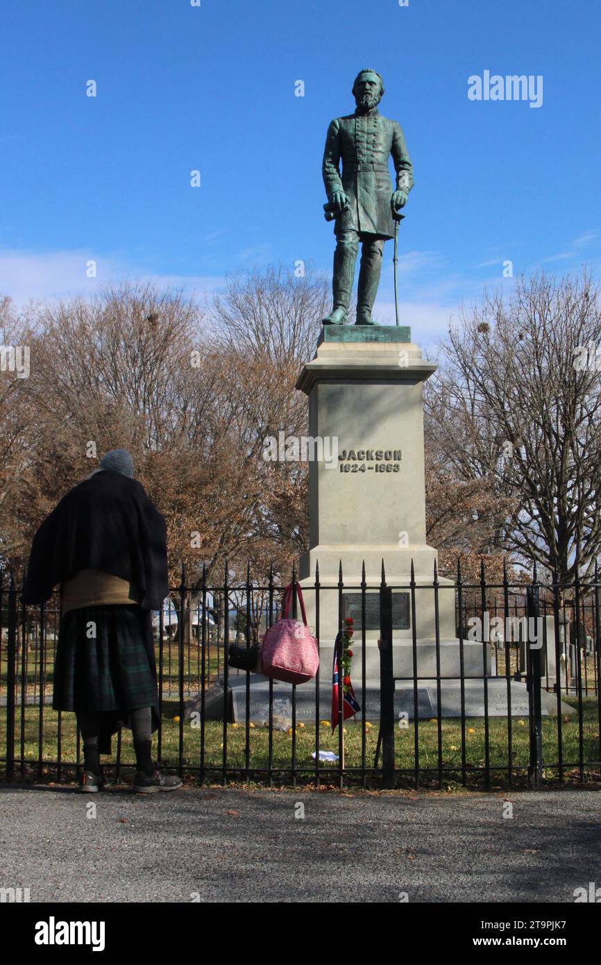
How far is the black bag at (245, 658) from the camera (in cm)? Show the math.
Endpoints: (227, 658), (259, 658)
Real size ≈ 21.4 cm
Size in pixels = 259 − 227 = 32 px
Focal length ≈ 1030 px
Distance from the camera = focal length × real size / size in pixels = 1030 × 21.4 / 32 = 688.8 cm
